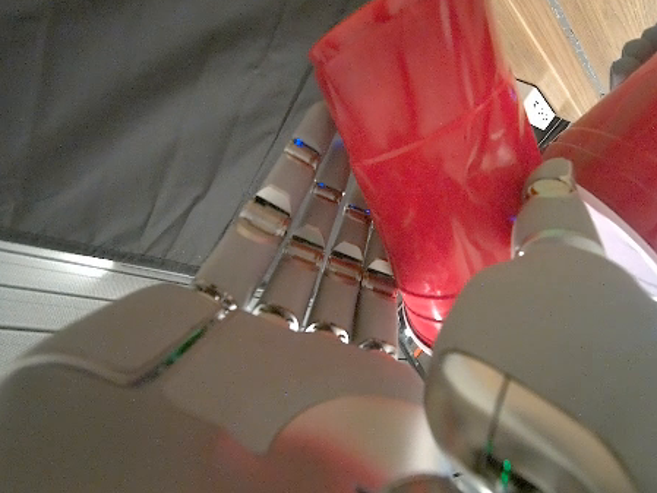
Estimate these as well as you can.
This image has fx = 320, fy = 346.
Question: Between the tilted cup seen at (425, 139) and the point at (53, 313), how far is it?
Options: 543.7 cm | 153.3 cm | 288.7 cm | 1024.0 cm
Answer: 153.3 cm

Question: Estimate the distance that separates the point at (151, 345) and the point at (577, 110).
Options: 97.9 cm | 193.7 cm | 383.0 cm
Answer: 97.9 cm

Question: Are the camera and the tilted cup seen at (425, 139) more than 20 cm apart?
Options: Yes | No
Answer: No

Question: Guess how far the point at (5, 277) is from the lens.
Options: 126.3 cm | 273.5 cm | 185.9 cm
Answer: 126.3 cm

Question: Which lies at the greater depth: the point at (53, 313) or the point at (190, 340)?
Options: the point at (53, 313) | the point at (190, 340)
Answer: the point at (53, 313)

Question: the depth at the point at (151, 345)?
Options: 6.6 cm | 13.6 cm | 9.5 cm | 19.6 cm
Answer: 6.6 cm

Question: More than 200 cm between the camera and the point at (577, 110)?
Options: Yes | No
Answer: No

